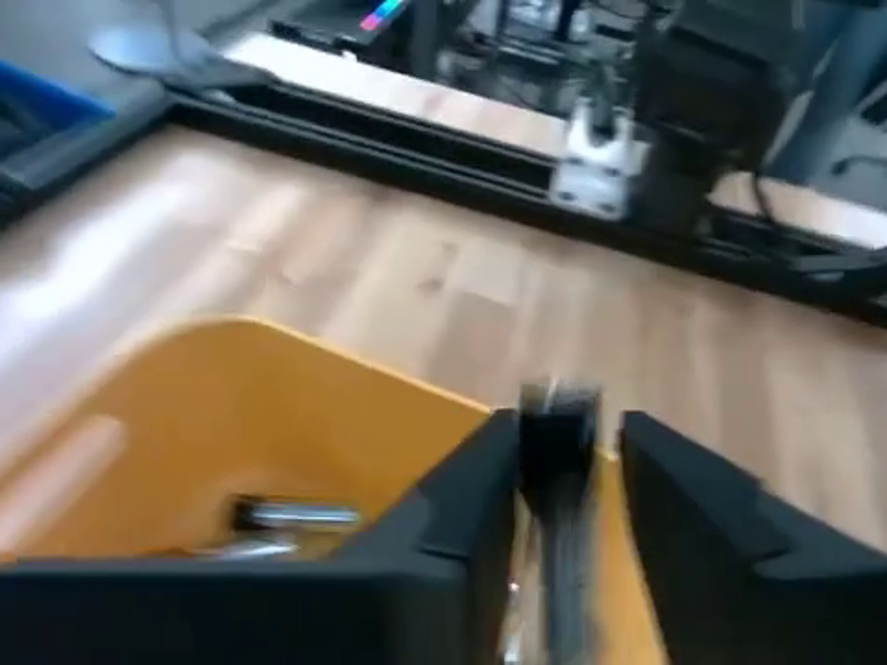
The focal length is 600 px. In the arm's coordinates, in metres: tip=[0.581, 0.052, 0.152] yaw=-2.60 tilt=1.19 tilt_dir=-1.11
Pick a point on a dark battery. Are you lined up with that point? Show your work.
Dark battery: pixel (560, 462)
Where the gripper would land if it went straight down: (578, 441)
Offset right in the image ≈ -0.004 m
Offset up in the image ≈ -0.006 m
Image right, in the arm's axes = (cos(yaw), sin(yaw)) = (cos(-2.60), sin(-2.60)) = (-0.857, -0.516)
Image up, in the arm's axes = (-sin(yaw), cos(yaw)) = (0.516, -0.857)
Move = offset right × image right + offset up × image up = -0.004 × (-0.857, -0.516) + (-0.006) × (0.516, -0.857) = (0.000, 0.007) m
Target = tip + move = (0.581, 0.052) + (0.000, 0.007) = (0.581, 0.059) m
Distance to move = √(0.000² + 0.007²) = 0.007 m
Lined up (within 0.02 m)? 0.007 < 0.02, so yes
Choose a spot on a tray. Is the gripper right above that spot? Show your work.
Tray: pixel (344, 440)
Where the gripper would land if it went straight down: (578, 441)
Offset right in the image ≈ -0.059 m
Offset up in the image ≈ 0.080 m
Image right, in the arm's axes = (cos(yaw), sin(yaw)) = (cos(-2.60), sin(-2.60)) = (-0.857, -0.516)
Image up, in the arm's axes = (-sin(yaw), cos(yaw)) = (0.516, -0.857)
Move = offset right × image right + offset up × image up = -0.059 × (-0.857, -0.516) + 0.080 × (0.516, -0.857) = (0.092, -0.038) m
Target = tip + move = (0.581, 0.052) + (0.092, -0.038) = (0.673, 0.014) m
Distance to move = √(0.092² + (-0.038)²) = 0.100 m
Lined up (within 0.02 m)? 0.100 ≥ 0.02, so no
